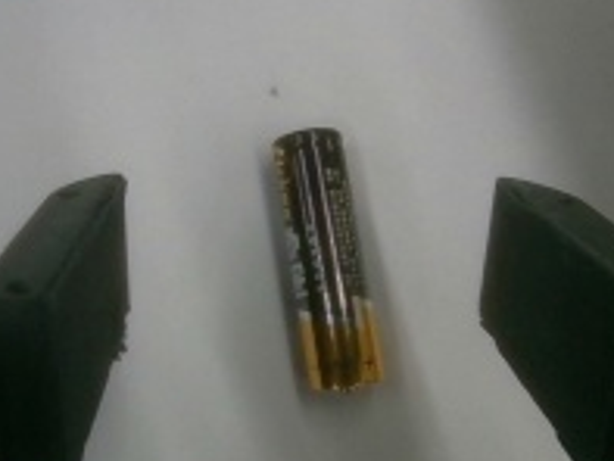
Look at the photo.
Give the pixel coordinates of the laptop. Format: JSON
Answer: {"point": null}
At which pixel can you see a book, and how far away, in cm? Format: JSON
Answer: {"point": null, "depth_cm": null}
